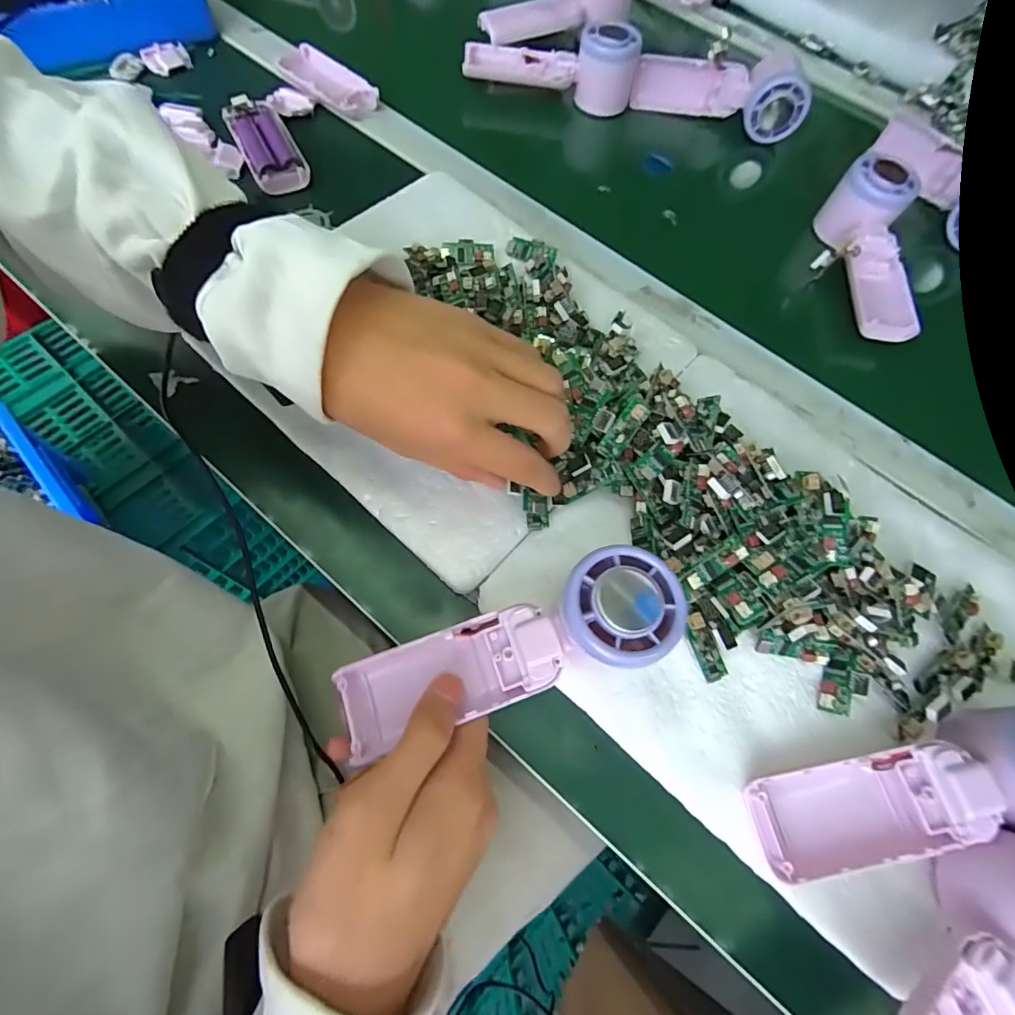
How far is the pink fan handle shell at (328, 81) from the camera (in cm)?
46.0
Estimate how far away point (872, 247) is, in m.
0.362
